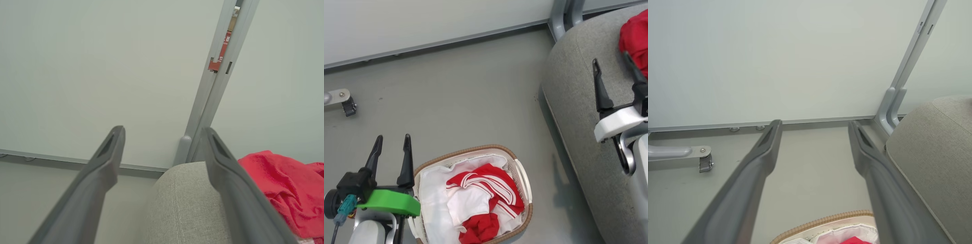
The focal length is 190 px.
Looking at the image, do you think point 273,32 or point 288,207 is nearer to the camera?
point 288,207

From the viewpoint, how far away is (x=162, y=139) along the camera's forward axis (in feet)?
2.152

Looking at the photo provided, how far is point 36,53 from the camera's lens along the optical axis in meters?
0.504

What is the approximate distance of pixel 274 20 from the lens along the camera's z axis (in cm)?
49.4

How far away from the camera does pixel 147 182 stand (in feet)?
2.474

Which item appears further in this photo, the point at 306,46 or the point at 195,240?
the point at 306,46

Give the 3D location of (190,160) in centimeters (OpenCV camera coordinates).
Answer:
(10.6, 14.0, 69.2)

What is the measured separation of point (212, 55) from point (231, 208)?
0.523m

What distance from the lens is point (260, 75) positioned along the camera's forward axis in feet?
1.850

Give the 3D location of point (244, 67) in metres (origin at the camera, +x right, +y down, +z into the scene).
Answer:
(0.234, -0.153, 0.551)

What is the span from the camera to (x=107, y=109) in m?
0.591

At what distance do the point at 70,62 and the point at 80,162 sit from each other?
1.172 ft

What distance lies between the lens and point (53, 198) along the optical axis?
1.999ft

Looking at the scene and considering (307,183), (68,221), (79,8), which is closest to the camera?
(68,221)

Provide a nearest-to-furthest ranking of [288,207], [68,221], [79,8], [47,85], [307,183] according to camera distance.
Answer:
1. [68,221]
2. [288,207]
3. [307,183]
4. [79,8]
5. [47,85]

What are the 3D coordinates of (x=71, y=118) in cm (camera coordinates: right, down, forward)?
(-28.7, -1.1, 60.0)

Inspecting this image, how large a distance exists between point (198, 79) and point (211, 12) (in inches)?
6.63

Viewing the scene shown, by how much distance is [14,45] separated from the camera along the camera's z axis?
19.30 inches

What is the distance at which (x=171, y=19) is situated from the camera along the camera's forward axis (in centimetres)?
48.7

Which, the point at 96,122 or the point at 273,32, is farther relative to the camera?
the point at 96,122

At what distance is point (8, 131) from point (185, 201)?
0.636 meters

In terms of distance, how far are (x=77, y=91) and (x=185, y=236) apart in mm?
485

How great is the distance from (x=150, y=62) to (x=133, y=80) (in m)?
0.070
